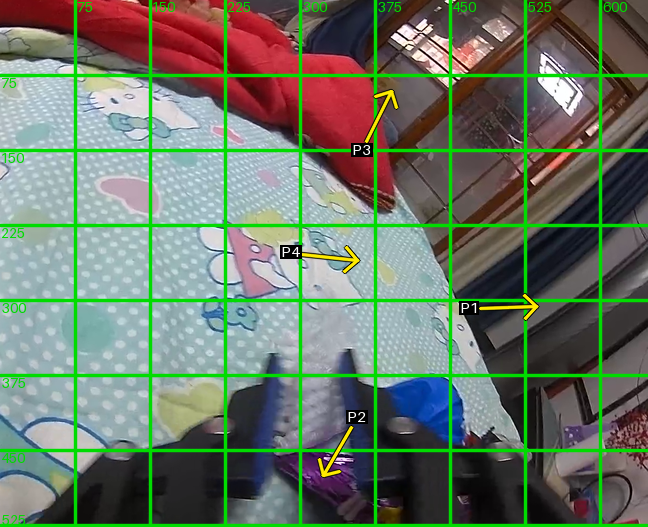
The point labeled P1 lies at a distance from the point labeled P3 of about 1.89 m.
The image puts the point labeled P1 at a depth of 1.80 m.
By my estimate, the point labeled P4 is 0.27 m from the camera.
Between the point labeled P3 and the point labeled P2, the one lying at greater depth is the point labeled P3.
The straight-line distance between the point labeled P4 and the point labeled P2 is 0.19 m.
